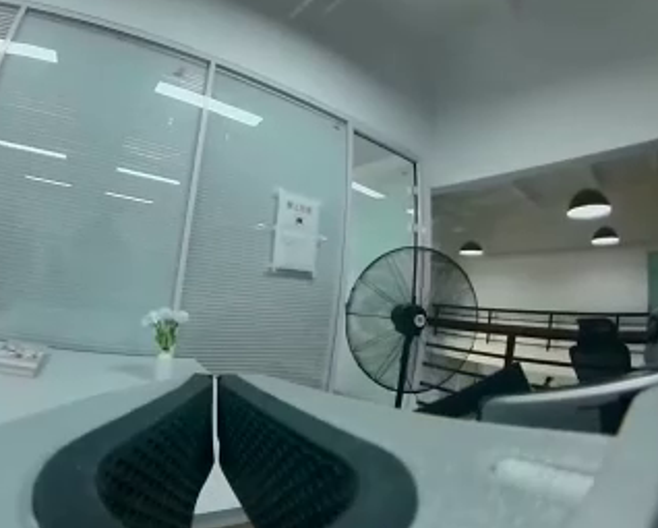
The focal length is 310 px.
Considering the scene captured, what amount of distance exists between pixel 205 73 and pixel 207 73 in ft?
0.039

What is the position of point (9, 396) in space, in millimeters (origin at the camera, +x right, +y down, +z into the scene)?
(-798, 402, 519)

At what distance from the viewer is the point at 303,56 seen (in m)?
1.954

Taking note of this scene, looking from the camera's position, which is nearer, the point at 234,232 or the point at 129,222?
the point at 129,222

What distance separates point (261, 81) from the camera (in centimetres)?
168.6

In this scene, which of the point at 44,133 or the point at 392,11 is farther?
the point at 392,11

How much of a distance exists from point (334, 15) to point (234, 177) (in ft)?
5.853

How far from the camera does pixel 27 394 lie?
0.570 metres

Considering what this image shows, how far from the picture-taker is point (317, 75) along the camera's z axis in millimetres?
2043

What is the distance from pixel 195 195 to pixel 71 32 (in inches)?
43.22

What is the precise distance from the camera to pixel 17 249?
854 mm

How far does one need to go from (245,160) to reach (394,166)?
1.476m

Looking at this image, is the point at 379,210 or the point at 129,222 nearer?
the point at 129,222

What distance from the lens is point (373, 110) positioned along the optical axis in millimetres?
2447

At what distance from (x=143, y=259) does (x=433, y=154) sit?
8.943 ft

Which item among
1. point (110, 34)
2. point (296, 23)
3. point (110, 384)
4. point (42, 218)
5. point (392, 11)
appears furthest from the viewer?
point (392, 11)

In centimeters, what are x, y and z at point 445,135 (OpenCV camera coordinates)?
(115.0, -115.7, 291.0)

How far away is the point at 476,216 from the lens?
3834 millimetres

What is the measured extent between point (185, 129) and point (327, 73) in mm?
1273

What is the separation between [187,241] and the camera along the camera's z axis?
4.544 feet

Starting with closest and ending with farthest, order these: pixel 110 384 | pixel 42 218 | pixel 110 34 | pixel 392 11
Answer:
1. pixel 110 384
2. pixel 42 218
3. pixel 110 34
4. pixel 392 11

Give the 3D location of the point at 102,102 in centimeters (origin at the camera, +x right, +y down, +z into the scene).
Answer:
(-101.4, -76.6, 106.8)

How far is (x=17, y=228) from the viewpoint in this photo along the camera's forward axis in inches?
33.40
